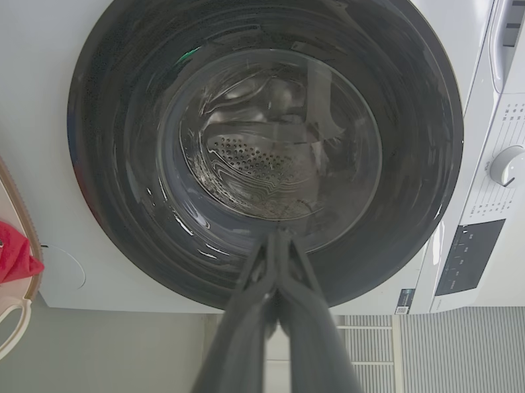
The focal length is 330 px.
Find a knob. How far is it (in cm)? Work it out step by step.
Location: (510, 165)
Endpoints: (501, 185), (524, 148)
Size in the image = √((524 − 501)² + (185 − 148)²) = 44 px
True size ≈ 5.8 cm
Depth = focal length × true size ÷ size in the image = 330 × 5.8 ÷ 44 = 43.5 cm
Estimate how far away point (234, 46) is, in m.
0.375
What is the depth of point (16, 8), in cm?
35.5
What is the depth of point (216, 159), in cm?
49.7
